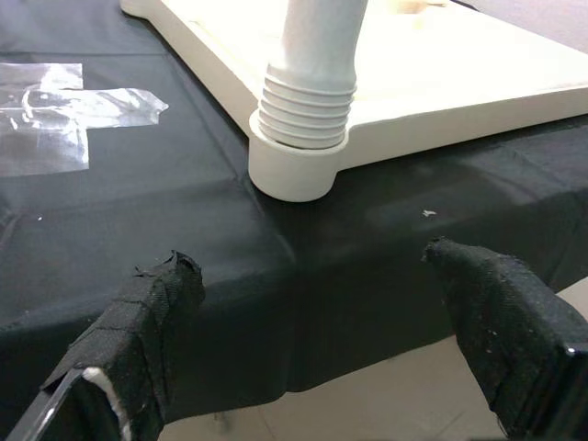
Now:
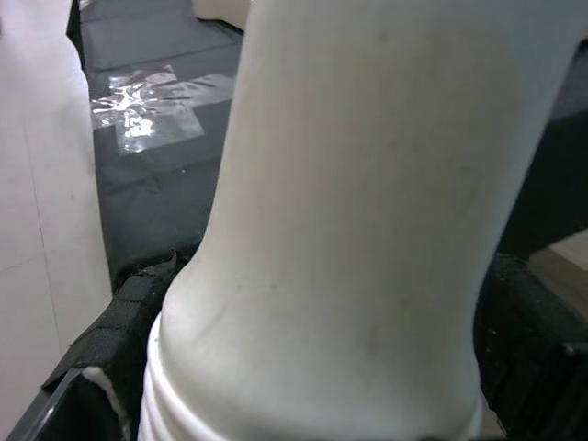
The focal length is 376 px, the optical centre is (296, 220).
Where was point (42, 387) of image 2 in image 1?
on the gripper
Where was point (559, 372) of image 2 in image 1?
on the gripper
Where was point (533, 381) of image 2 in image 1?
on the gripper
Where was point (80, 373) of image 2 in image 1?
on the gripper
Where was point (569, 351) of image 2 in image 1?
on the gripper
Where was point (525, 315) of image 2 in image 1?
on the gripper
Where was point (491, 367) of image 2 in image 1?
on the gripper
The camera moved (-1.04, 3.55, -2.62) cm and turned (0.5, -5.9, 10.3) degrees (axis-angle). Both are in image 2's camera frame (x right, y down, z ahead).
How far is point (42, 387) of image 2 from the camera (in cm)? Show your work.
In image 1: it moves with the camera, so can't triangulate
Depth ≈ 5.9 cm
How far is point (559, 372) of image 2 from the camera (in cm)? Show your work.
In image 1: it moves with the camera, so can't triangulate
Depth ≈ 6.0 cm
